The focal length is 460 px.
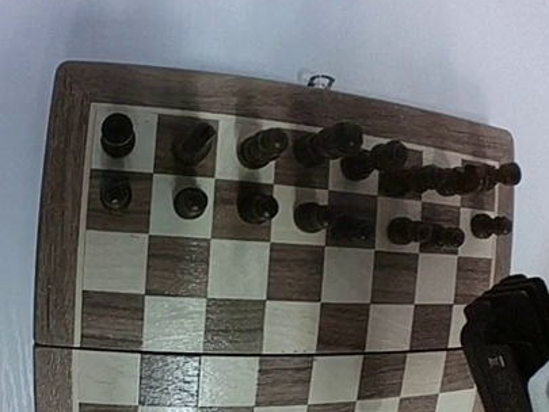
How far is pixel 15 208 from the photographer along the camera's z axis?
0.22m

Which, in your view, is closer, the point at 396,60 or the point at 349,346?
the point at 349,346

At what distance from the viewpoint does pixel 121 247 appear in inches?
8.36

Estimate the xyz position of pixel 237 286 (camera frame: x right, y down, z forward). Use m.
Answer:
(-0.018, 0.040, 0.229)

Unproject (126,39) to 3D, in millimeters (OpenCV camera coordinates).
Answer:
(-81, -95, 240)

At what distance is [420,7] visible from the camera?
0.30 meters

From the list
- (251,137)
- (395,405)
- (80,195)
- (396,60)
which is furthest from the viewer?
(396,60)

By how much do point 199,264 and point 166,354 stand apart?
0.05m

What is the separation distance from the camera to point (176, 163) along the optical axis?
22.3 cm

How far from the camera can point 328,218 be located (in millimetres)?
237

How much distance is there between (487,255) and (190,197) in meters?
0.19

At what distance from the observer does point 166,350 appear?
0.710ft

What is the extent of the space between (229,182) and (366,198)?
77mm

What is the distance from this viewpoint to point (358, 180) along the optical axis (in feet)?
0.82

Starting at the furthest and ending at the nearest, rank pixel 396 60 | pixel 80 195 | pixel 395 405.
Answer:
1. pixel 396 60
2. pixel 395 405
3. pixel 80 195

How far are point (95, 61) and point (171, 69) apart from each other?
0.04 meters

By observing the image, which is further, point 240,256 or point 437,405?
point 437,405

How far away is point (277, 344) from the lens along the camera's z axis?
0.23 m

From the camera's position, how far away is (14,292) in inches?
8.51

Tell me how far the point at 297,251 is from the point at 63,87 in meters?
0.15

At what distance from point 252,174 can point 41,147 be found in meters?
0.11

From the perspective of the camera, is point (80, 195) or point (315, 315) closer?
point (80, 195)

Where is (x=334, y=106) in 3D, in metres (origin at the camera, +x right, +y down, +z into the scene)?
(0.033, -0.055, 0.250)
